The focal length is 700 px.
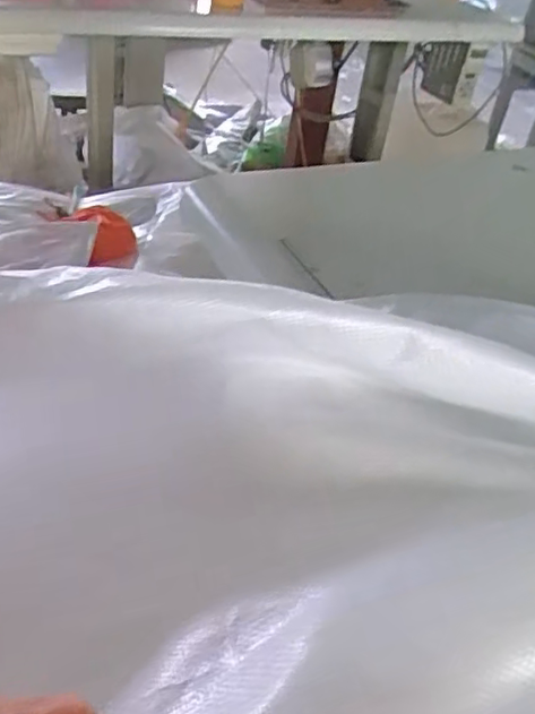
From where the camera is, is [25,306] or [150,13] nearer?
[25,306]

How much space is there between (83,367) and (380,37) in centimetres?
126.7

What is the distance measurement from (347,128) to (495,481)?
172.1 cm

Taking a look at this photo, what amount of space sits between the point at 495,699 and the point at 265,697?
83mm

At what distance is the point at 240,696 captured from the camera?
26.6cm

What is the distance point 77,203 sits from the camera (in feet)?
3.54

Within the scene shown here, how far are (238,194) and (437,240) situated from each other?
19.9cm

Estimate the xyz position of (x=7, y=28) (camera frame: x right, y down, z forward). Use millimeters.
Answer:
(-408, -514, 1076)

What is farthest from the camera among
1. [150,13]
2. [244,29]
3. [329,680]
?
[244,29]

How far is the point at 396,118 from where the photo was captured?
175.7cm

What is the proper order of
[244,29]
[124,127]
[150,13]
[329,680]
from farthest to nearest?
[124,127]
[244,29]
[150,13]
[329,680]

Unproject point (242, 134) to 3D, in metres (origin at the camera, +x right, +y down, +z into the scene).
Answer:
(-0.083, -0.720, 2.284)

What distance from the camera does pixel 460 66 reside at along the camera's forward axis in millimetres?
1479

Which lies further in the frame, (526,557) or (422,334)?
(422,334)

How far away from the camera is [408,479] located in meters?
0.34

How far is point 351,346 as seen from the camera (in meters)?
0.36

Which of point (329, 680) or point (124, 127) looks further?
point (124, 127)

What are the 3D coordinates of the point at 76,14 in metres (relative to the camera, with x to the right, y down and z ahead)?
(-0.303, -0.542, 1.096)

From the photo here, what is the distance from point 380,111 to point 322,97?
0.15 metres

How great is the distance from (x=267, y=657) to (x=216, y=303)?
17.4 cm

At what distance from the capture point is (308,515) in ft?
1.19

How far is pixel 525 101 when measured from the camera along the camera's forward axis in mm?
1999

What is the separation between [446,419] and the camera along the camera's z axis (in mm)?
361
